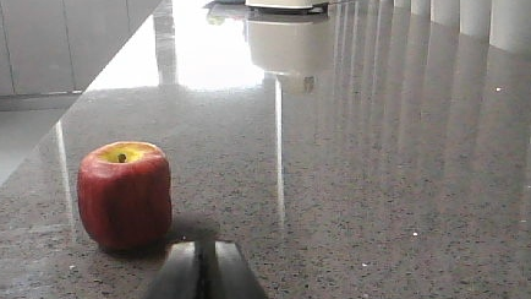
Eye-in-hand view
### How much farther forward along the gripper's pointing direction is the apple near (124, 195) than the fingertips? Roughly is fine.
26 centimetres.

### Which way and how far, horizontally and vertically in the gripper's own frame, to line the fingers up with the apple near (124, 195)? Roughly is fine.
5 centimetres to the left; 11 centimetres down.

